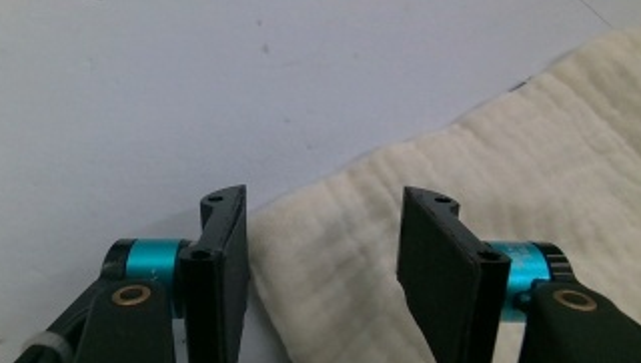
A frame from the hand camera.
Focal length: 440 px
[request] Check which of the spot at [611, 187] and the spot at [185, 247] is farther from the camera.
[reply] spot at [611, 187]
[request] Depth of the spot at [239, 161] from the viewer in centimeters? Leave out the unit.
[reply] 12.5
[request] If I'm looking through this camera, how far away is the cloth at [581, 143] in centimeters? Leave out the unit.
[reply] 16.6
